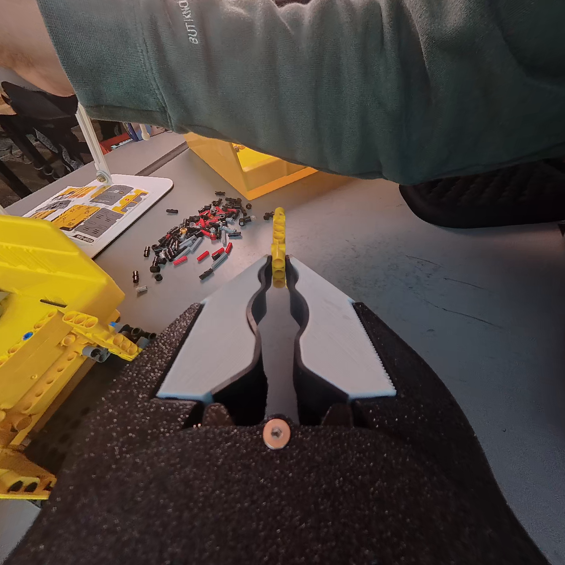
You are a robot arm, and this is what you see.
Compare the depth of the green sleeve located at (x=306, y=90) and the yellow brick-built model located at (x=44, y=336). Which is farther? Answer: the green sleeve
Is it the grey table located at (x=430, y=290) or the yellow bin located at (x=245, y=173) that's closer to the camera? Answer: the grey table
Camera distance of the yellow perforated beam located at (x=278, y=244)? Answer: 13.4 centimetres
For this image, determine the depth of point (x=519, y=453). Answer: 14.2 centimetres
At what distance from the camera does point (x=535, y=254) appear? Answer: 23.5 centimetres
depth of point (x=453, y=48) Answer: 16.1 centimetres
